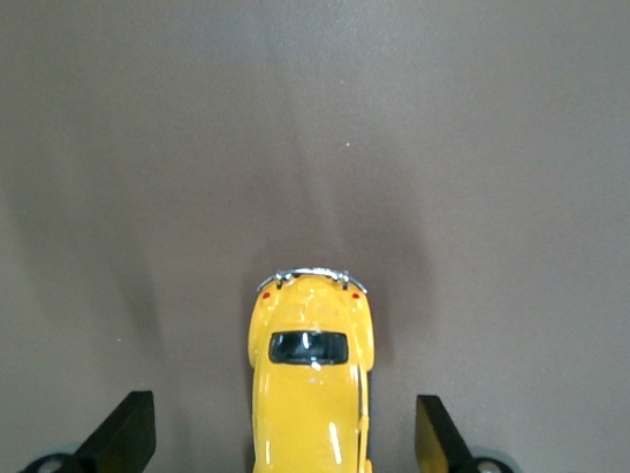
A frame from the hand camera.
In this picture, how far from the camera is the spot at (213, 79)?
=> Roughly 0.172 meters.
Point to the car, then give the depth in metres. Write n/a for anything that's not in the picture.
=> (310, 409), 0.147 meters
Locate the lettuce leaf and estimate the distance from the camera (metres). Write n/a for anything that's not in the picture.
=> n/a
